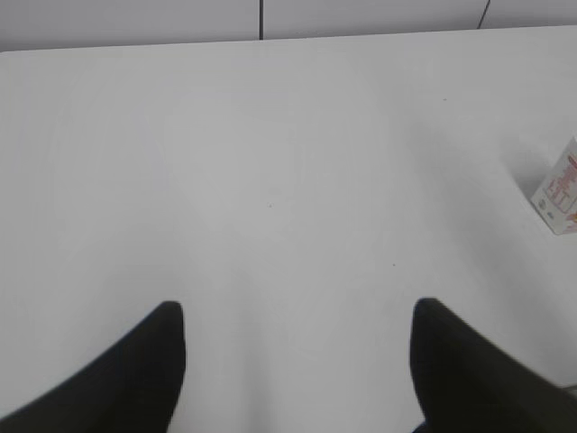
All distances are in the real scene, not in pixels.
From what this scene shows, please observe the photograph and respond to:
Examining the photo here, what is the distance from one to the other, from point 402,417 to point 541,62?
23.10 inches

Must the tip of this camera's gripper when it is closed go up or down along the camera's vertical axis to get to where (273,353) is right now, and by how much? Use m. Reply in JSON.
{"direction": "down", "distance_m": 0.089}

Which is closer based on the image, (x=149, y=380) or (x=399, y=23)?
(x=149, y=380)

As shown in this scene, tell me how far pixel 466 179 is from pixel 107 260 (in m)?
0.391

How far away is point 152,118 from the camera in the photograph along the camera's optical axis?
1.839ft

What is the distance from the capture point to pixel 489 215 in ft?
1.553

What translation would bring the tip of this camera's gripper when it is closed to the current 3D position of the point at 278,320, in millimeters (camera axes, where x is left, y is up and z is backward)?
(12, -68, -265)

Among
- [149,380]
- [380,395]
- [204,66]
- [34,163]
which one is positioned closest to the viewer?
[149,380]

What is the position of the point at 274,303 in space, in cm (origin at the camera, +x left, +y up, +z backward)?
(1.3, -9.1, -39.6)

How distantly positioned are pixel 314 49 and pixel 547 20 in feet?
1.403

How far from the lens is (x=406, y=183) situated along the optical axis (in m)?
0.500

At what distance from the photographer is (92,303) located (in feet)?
1.281

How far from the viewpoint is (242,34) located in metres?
0.694

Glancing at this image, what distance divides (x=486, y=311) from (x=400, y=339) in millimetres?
86

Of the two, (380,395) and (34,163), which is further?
(34,163)

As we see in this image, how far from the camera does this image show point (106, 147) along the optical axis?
52.2 centimetres

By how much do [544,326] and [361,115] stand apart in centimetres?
31.9

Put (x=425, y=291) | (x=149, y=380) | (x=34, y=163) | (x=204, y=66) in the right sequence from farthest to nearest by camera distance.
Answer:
1. (x=204, y=66)
2. (x=34, y=163)
3. (x=425, y=291)
4. (x=149, y=380)

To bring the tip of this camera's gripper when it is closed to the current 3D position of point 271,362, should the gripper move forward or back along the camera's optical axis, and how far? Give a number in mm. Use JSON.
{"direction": "forward", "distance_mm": 242}

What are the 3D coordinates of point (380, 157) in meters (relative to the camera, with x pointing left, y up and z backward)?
(-0.110, 0.053, -0.527)

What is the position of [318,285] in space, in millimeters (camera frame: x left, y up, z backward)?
(-28, -77, -409)

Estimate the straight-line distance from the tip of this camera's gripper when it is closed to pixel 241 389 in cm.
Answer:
25.6

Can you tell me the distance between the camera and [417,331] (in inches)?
4.44

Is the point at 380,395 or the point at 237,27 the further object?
the point at 237,27

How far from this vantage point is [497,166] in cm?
52.4

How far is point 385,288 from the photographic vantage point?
41.0cm

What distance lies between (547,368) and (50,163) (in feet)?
1.740
